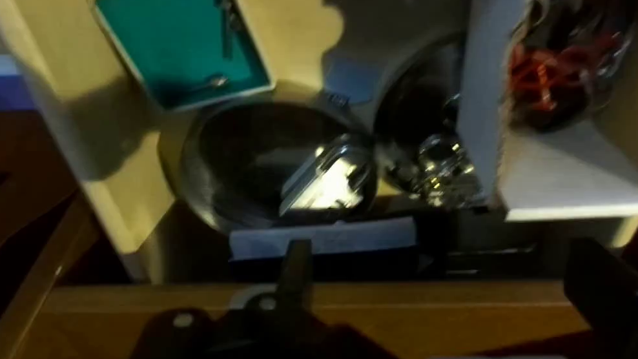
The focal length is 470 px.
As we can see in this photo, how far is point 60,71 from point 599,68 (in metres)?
0.255

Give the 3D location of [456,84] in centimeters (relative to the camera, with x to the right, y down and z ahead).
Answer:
(8.2, -5.6, 27.9)

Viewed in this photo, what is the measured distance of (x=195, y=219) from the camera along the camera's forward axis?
366mm

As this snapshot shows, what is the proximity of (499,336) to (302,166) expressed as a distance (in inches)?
6.47

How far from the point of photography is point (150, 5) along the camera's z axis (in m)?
0.249

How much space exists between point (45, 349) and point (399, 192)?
0.747ft

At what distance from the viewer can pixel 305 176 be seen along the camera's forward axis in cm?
32.3

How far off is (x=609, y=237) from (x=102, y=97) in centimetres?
28.8

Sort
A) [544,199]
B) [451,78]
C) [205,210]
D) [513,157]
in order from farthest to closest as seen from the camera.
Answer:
[205,210], [451,78], [513,157], [544,199]

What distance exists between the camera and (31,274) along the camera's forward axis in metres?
0.256

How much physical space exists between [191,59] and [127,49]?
0.106 feet

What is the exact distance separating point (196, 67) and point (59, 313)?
14.6cm

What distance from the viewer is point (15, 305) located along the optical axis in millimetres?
242

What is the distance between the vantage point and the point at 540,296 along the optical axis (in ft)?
0.747

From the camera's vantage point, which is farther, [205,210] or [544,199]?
[205,210]

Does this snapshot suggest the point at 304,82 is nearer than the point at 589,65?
No

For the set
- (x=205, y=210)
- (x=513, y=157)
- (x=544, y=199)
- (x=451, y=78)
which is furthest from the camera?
(x=205, y=210)

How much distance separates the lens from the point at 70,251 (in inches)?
10.60

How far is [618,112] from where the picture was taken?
0.796ft

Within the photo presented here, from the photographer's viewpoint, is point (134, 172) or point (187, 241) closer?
point (134, 172)

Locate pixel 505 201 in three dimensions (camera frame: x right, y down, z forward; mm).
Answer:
(86, 10, 214)

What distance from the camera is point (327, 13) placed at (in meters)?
0.257

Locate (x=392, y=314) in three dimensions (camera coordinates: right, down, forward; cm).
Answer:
(3.7, 6.8, 23.3)
